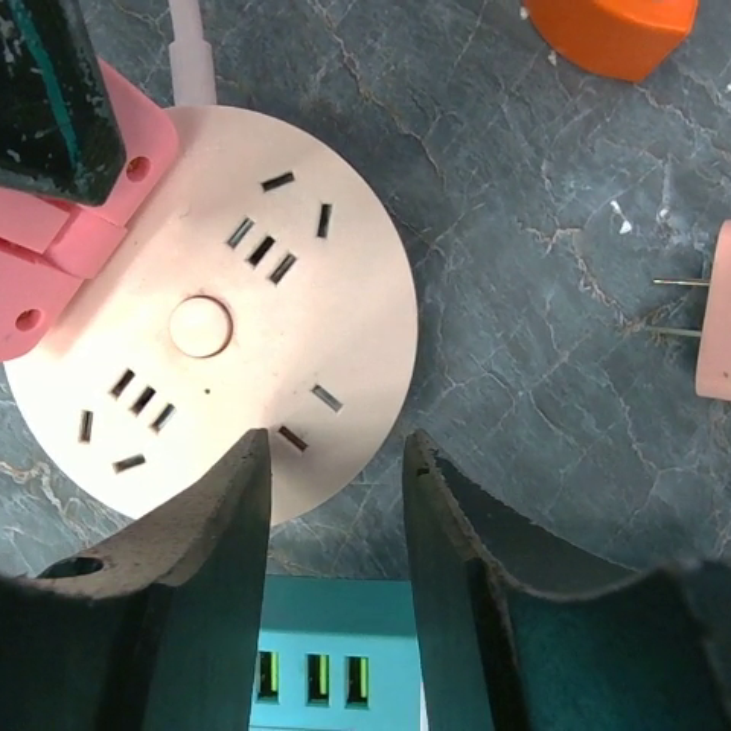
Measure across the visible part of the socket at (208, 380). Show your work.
Real span ≈ 9.7 cm
Edge pixels: (125, 512), (346, 164)
Span in pixels = √((346 - 125)² + (512 - 164)²) = 412 px
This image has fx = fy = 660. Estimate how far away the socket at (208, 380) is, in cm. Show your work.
Distance = focal length × real span / span in pixels = 660 × 9.7 / 412 = 15.5 cm
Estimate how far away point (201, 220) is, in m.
0.149
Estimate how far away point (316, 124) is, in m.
0.175
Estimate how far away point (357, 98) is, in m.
0.174
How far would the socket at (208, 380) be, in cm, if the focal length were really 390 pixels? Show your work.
Distance = focal length × real span / span in pixels = 390 × 9.7 / 412 = 9.2 cm
